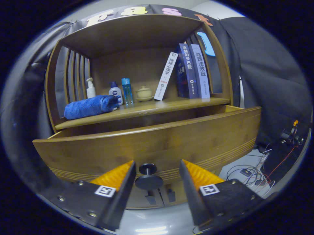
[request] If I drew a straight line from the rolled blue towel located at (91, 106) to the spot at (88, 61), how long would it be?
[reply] 423 millimeters
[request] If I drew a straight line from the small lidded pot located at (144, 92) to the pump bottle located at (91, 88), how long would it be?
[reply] 267 millimeters
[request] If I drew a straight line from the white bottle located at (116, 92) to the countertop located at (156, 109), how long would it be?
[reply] 332 millimeters
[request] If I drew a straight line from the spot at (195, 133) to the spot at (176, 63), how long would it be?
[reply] 435 millimeters
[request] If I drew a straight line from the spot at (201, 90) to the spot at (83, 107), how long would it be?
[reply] 385 millimeters
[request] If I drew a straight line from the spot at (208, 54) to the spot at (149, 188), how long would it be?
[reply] 946 millimeters
